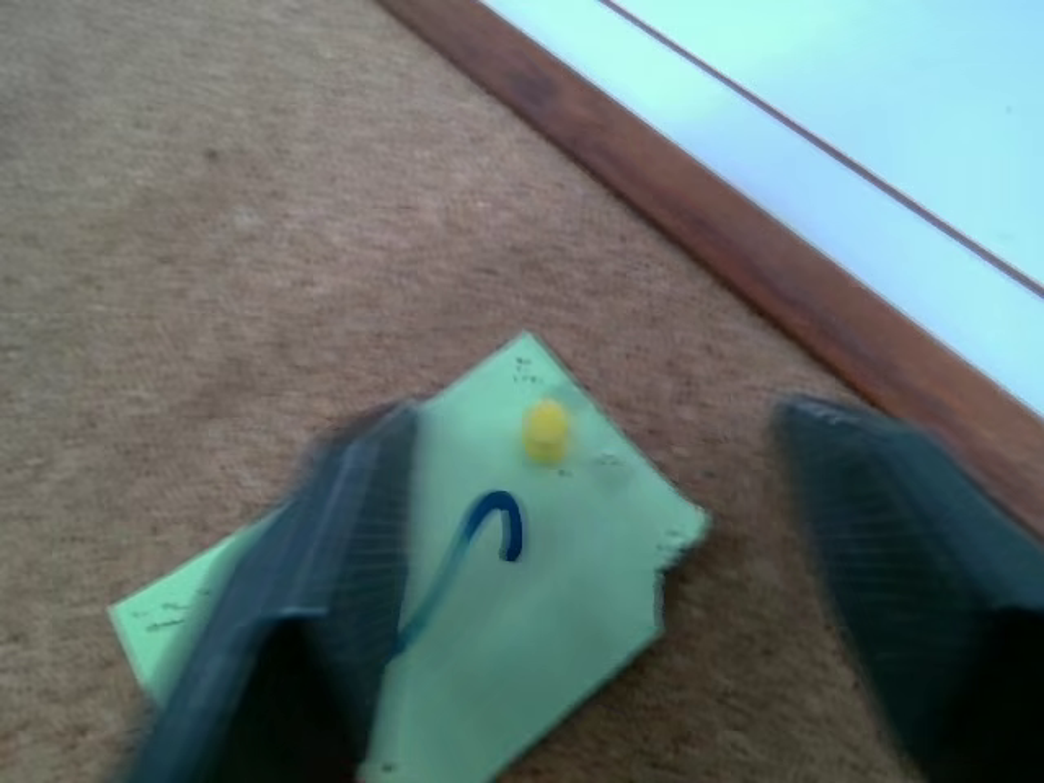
> Using the usual image convention with the origin at the top-left corner, which has a greater row index: the green note or the yellow pushpin?
the green note
> Which of the green note or the yellow pushpin leaves more empty space between itself and the bottom of the image?
the yellow pushpin
